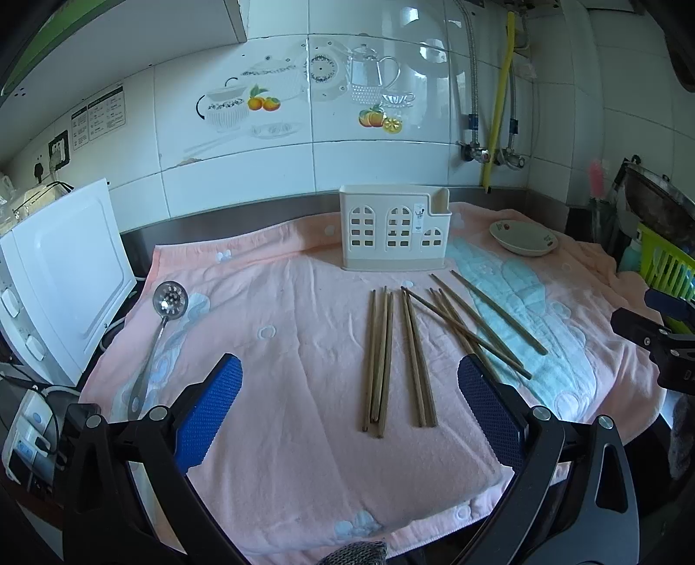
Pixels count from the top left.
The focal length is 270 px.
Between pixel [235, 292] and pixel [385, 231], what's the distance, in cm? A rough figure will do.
roughly 27 centimeters
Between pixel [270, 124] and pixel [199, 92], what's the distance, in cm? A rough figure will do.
roughly 17 centimeters
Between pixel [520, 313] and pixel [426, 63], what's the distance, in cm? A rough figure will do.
roughly 56 centimeters
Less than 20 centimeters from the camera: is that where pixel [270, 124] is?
no
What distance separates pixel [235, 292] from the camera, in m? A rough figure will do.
roughly 0.42 meters
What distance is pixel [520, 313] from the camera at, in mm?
roughly 353 millimeters
